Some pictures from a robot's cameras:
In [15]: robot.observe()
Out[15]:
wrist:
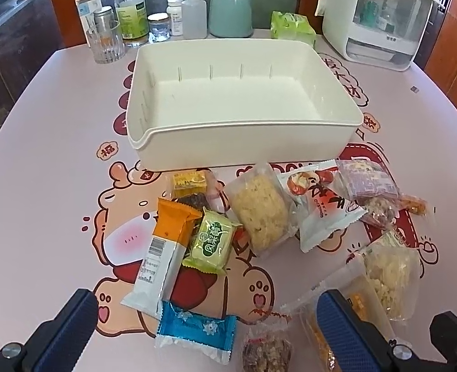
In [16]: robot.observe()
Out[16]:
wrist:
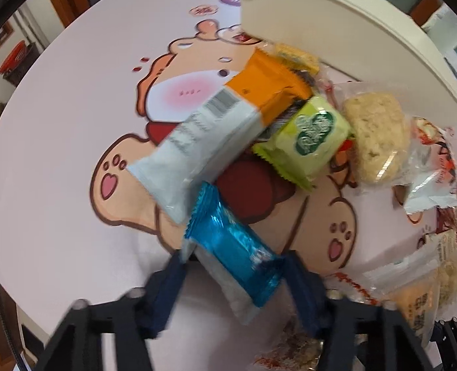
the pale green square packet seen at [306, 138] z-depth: 4.4 inches
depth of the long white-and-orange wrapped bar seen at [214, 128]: 4.2 inches
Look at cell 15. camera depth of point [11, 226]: 12.4 inches
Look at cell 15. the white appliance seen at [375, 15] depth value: 20.6 inches
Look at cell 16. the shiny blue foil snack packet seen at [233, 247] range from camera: 3.9 inches
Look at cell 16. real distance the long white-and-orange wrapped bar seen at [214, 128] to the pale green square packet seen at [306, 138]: 2.1 inches
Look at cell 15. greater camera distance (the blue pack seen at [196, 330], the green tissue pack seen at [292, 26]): The green tissue pack
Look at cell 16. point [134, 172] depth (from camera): 4.3 inches
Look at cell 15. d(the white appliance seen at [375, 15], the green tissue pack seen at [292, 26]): 8.6 inches
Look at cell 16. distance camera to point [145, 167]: 4.2 inches
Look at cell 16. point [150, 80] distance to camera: 5.8 inches
